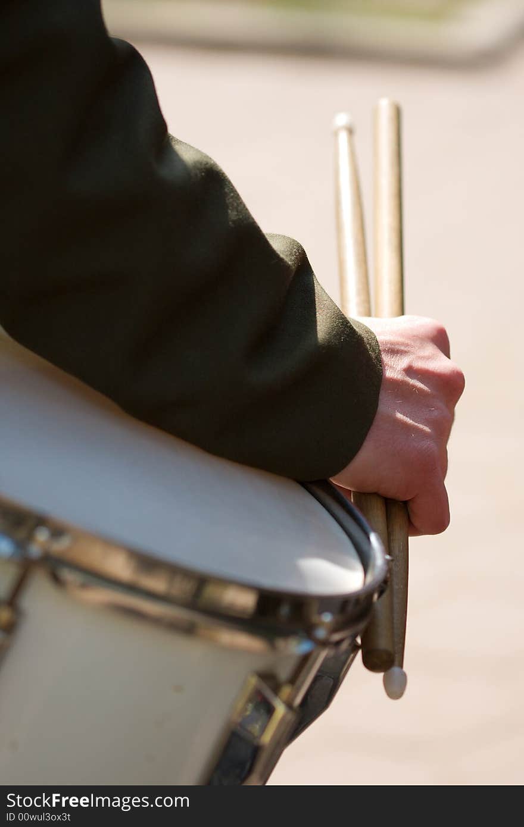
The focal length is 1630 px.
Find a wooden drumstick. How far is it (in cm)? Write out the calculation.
Location: (390, 309)
Edges: (382, 99), (399, 694)
Size in pixels = sqrt((399 - 382)^2 + (694 - 99)^2) = 595 px
Real size ≈ 39.0 cm
Depth = focal length * real size / size in pixels = 1630 * 39.0 / 595 = 106.8 cm
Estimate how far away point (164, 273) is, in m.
0.833
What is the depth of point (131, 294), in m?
0.833
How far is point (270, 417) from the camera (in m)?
0.866
